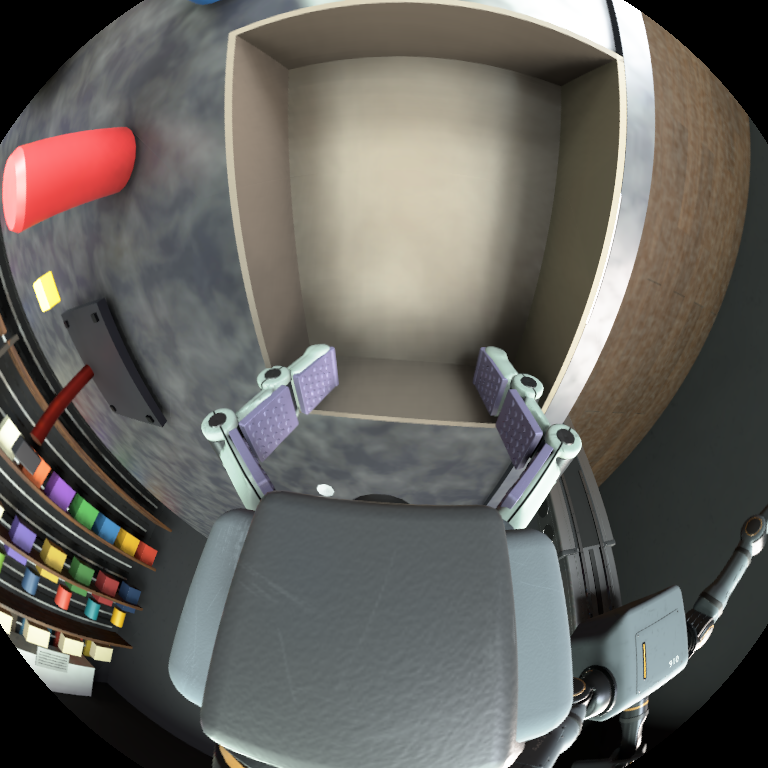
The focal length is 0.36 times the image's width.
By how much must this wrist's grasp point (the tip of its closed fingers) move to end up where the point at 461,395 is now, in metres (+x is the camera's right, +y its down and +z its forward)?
(0.033, 0.017, -0.003)

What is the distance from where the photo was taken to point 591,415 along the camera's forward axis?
1.413 meters

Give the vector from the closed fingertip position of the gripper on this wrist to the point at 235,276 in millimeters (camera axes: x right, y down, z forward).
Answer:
(-111, -64, 23)

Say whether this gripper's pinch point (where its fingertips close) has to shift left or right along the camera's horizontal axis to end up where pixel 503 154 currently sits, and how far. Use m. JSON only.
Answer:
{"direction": "right", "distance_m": 0.045}

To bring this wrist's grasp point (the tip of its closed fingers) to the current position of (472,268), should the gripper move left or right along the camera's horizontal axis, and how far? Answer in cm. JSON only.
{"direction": "right", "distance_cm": 3.6}

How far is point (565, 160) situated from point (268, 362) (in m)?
0.161

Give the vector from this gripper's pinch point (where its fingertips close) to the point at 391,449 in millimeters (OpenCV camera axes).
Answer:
(0, 76, 126)

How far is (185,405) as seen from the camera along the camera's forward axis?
0.266 m

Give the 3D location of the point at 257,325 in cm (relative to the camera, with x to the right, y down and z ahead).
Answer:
(-5.1, -2.3, 10.0)

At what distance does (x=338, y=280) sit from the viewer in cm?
13.2

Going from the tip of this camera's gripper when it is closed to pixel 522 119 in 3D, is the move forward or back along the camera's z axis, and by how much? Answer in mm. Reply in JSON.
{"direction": "back", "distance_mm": 72}

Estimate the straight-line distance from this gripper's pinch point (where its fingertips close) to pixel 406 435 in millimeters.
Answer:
125

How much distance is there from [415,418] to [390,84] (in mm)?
155

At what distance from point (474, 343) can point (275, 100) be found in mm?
159

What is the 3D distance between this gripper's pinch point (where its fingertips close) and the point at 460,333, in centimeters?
3.9

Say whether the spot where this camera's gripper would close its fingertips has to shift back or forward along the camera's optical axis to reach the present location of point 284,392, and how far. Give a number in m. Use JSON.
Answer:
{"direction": "back", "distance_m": 0.035}

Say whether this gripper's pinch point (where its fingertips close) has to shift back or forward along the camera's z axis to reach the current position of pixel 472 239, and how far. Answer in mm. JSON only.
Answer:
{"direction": "back", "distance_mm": 29}

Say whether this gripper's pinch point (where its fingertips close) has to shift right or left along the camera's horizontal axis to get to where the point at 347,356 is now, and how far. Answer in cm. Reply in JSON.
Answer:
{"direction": "left", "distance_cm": 2.9}

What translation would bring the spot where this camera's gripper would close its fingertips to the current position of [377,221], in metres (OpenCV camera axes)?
(-0.010, -0.063, -0.029)

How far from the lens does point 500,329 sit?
0.456 feet
